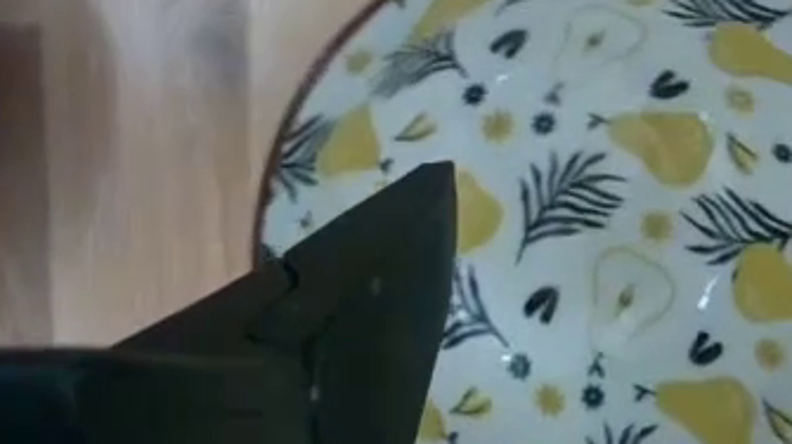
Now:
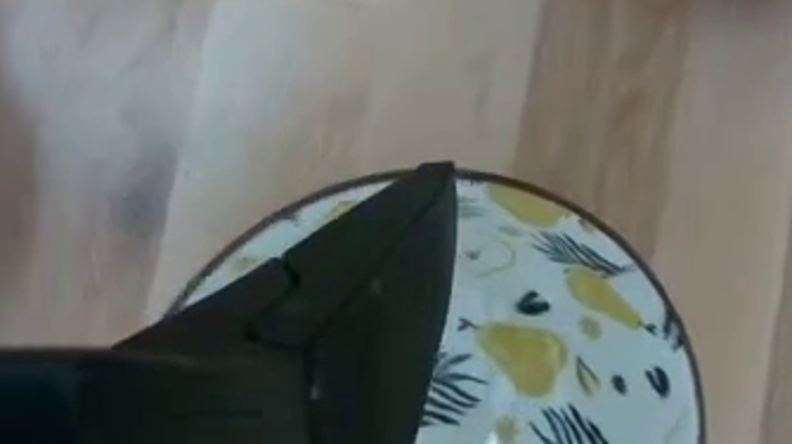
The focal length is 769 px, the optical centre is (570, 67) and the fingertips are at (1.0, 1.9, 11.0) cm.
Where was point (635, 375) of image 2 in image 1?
out of view
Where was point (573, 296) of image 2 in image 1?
[716, 66]
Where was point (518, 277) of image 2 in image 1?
[651, 55]
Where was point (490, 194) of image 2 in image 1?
out of view
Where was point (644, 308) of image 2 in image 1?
out of view
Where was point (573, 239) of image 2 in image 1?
out of view
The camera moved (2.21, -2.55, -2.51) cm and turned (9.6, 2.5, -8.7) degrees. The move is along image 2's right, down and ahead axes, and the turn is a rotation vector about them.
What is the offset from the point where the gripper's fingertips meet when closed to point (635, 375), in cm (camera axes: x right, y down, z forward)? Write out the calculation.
Same point in image 1: out of view, so can't triangulate
Estimated depth ≈ 18.4 cm
Right of the camera = (x - centre x) × depth / focal length = (635 - 570) × 18.4 / 769 = 1.6 cm
Down from the camera = (y - centre y) × depth / focal length = (375 - 67) × 18.4 / 769 = 7.4 cm
From the fingertips = (right, down, depth) - fingertips = (1.6, 7.4, 18.4) - (1.0, 1.9, 11.0) = (0.6, 5.5, 7.4) cm
Between the fingers? no
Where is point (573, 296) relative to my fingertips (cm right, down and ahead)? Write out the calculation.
Same point in image 1: (716, 66)
Lens distortion: small
Corrected for the turn = (716, 66) rotated by (-9.6, -2.5, 8.7) degrees = (672, 215)
Disparity in x = 672 - 573 = 99 px
Pixels from centre = 672 - 570 = 102 px
Depth = (focal length × move right - pixels from centre × move ahead) / disparity = (769 × 2.21 - 102 × (-2.51)) / 99 = (1699.49 - (-256.02)) / 99 = 1955.51 / 99 = 19.8 cm
Right of the camera = (x - centre x) × depth / focal length = (573 - 570) × 19.8 / 769 = 0.1 cm
Down from the camera = (y - centre y) × depth / focal length = (296 - 67) × 19.8 / 769 = 5.9 cm
From the fingertips = (right, down, depth) - fingertips = (0.1, 5.9, 19.8) - (1.0, 1.9, 11.0) = (-0.9, 4.0, 8.8) cm
Between the fingers? no
